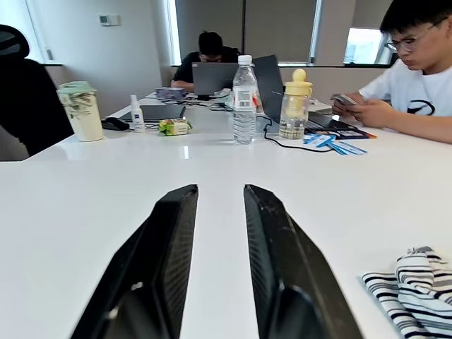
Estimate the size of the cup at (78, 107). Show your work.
True size ≈ 16.6 cm
Edge pixels: (74, 81), (85, 141)
Apparent size = √((85 − 74)² + (141 − 81)²) = 61 px
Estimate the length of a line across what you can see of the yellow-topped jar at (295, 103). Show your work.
True size ≈ 7.1 cm
Edge pixels: (282, 102), (306, 105)
Apparent size = √((306 − 282)² + (105 − 102)²) = 24 px
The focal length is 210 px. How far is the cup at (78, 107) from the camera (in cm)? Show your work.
Depth = focal length × true size ÷ apparent size = 210 × 16.6 ÷ 61 = 57.1 cm
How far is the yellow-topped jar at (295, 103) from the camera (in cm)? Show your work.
Depth = focal length × true size ÷ apparent size = 210 × 7.1 ÷ 24 = 62.1 cm
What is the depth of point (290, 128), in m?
0.665
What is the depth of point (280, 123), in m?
0.684
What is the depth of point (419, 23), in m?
0.596
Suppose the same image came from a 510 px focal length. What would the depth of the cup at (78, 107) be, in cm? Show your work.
Depth = focal length × true size ÷ apparent size = 510 × 16.6 ÷ 61 = 138.8 cm
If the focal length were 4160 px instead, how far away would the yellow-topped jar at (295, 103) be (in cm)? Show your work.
Depth = focal length × true size ÷ apparent size = 4160 × 7.1 ÷ 24 = 1230.7 cm
